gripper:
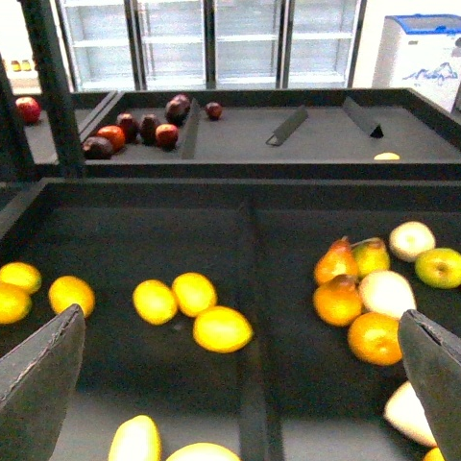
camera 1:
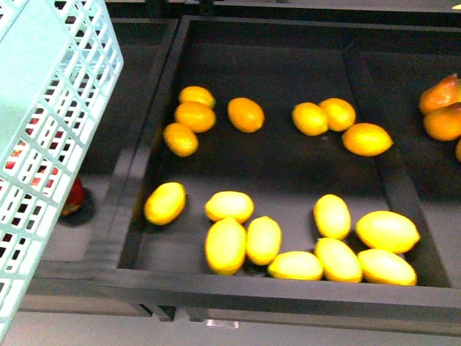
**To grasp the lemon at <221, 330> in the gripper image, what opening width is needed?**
8.0 centimetres

